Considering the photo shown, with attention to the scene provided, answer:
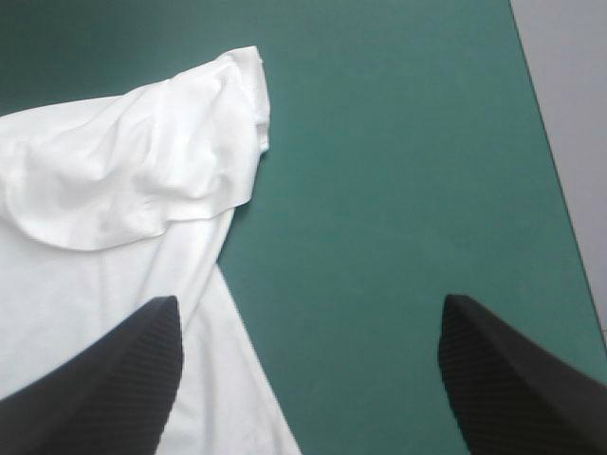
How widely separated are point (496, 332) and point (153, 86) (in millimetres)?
435

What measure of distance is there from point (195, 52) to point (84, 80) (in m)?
0.111

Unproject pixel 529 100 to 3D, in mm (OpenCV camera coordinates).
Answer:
(258, -119, 537)

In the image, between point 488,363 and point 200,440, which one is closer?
point 488,363

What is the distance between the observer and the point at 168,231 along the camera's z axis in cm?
42.3

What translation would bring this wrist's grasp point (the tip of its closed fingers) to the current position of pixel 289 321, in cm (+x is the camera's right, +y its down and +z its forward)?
(-1.3, 7.0, 28.8)

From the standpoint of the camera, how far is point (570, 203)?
501 mm

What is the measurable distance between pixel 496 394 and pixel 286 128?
404mm

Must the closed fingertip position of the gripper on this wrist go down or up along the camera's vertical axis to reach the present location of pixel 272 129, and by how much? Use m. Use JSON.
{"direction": "up", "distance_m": 0.109}

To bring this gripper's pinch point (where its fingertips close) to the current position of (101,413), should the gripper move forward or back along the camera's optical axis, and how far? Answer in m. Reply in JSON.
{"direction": "back", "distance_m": 0.044}

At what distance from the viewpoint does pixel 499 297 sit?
1.462 feet

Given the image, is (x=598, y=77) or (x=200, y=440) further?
(x=598, y=77)

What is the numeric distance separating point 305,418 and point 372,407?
0.187ft

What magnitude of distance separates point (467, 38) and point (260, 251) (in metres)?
0.355

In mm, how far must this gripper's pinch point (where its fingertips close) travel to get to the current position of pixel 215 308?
300

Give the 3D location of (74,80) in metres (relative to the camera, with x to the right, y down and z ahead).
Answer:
(-0.220, -0.121, 0.456)

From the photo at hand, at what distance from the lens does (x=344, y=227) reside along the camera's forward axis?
448 millimetres

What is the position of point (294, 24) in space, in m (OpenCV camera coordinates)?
(-0.009, -0.199, 0.517)

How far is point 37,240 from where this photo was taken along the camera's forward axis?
0.402m

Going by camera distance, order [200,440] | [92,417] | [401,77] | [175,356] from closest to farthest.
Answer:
1. [92,417]
2. [175,356]
3. [200,440]
4. [401,77]

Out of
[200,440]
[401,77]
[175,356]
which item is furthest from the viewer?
[401,77]

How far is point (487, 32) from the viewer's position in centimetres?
56.2

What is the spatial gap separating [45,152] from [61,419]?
0.407 meters

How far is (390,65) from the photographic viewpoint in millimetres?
520

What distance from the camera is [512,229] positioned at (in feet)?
1.553

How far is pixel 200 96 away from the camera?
1.512ft
